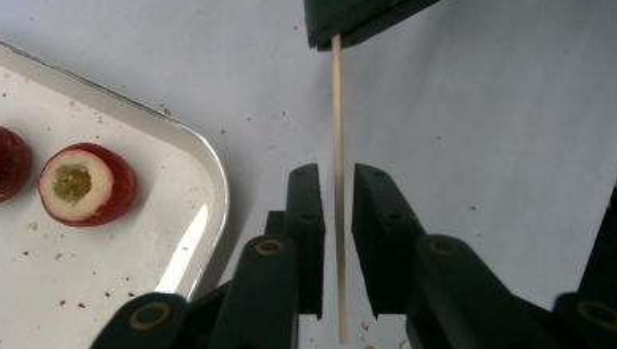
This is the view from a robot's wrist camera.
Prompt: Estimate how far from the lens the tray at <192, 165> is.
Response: ~13.9 cm

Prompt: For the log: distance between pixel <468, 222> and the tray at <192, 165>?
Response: ~11.6 cm

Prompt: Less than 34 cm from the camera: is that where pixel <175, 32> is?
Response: yes

